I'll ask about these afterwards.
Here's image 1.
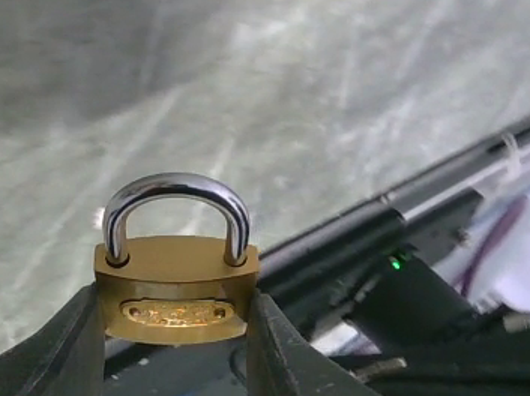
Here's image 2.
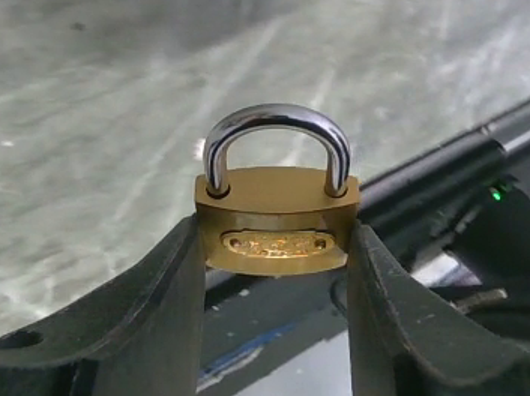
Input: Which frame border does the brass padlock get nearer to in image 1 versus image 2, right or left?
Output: Left.
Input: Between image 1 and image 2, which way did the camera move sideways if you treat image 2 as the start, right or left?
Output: Right.
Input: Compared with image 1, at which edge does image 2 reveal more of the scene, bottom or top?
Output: Bottom.
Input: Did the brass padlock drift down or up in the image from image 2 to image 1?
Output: Down.
